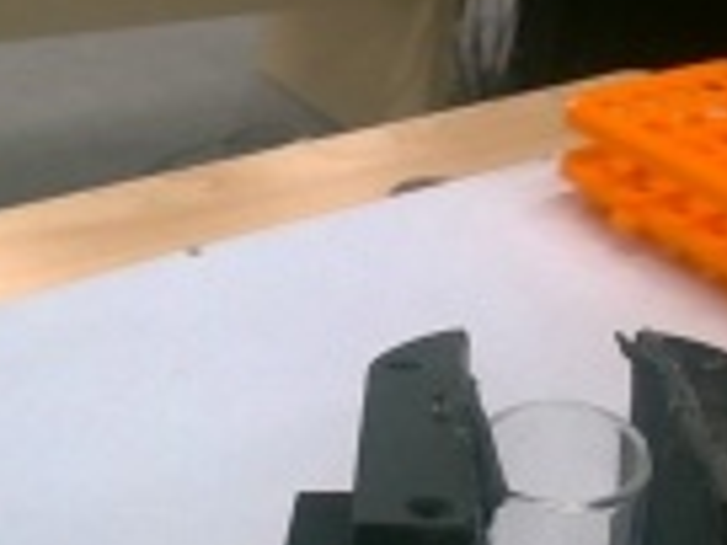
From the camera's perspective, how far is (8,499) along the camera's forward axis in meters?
0.338

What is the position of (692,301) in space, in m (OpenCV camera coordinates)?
(0.135, 0.012, 0.471)

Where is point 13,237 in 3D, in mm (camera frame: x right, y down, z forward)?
(-149, -13, 512)

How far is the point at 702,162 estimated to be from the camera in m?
0.476

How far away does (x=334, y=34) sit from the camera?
2.095 m

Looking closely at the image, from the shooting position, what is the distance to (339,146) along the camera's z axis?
62.3cm

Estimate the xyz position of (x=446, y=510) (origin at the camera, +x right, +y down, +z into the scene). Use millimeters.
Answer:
(6, 17, 83)

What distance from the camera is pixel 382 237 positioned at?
1.634 feet

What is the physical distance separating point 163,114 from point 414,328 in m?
1.930

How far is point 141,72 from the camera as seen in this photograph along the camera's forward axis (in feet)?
7.990

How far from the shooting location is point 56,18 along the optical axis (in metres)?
1.682

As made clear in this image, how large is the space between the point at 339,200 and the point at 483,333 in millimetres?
154

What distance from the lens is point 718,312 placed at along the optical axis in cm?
46.4

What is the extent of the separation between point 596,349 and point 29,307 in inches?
8.23

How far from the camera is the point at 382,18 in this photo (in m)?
1.971
